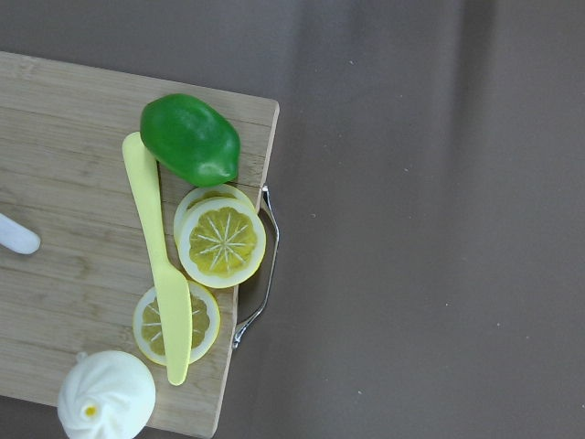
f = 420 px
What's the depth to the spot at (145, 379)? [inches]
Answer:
10.8 in
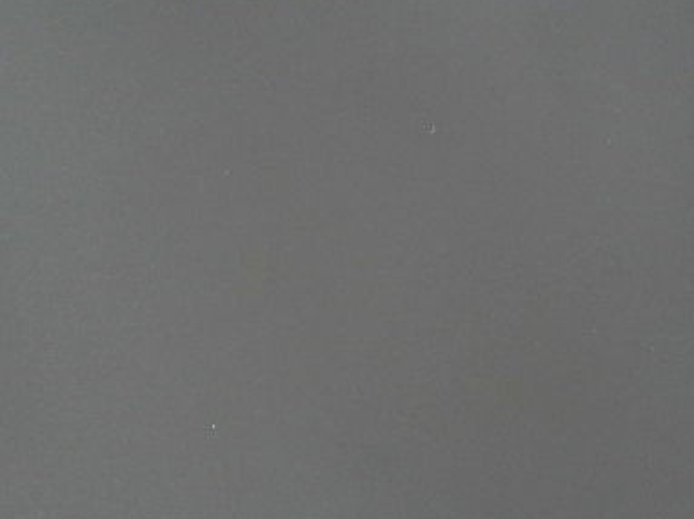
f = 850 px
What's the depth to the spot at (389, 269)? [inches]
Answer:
13.8 in
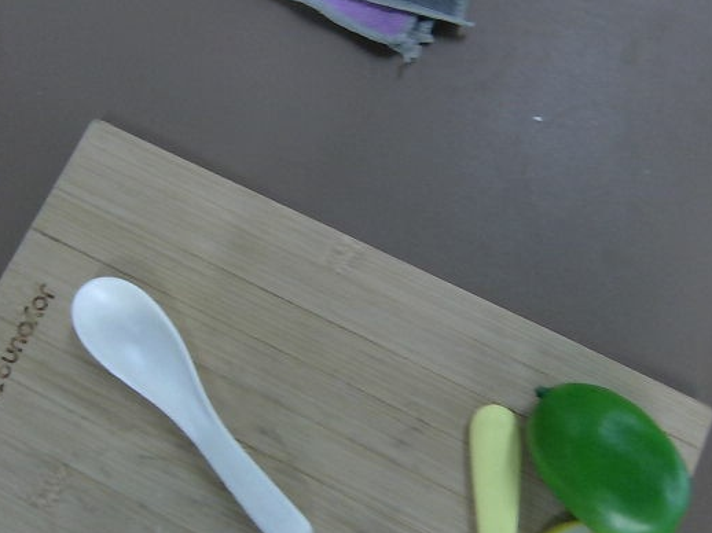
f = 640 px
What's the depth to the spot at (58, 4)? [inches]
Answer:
13.6 in
